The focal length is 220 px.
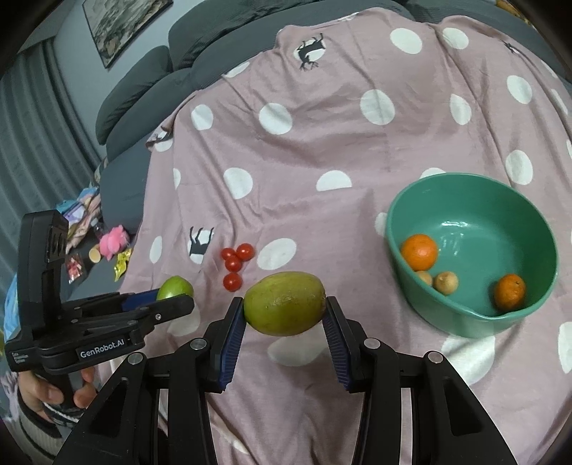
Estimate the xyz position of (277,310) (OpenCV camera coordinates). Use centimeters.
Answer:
(-0.4, 3.1, 10.2)

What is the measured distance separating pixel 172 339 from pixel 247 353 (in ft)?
0.387

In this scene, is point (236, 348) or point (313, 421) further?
point (313, 421)

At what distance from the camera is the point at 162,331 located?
30.2 centimetres

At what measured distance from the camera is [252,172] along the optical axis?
0.445 meters

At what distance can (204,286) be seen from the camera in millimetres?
327

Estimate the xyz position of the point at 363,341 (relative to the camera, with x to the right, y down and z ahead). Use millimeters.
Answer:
(31, 38, 78)

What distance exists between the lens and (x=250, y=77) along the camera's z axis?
0.369 meters

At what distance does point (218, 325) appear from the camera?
0.299 ft

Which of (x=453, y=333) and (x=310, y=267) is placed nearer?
(x=453, y=333)

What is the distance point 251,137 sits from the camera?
0.430 metres

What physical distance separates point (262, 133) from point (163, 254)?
35.2 centimetres

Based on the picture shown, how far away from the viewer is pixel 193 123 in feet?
1.456

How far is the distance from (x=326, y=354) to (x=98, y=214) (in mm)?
1123

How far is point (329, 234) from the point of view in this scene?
0.343 m

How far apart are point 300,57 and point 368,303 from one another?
1.487ft
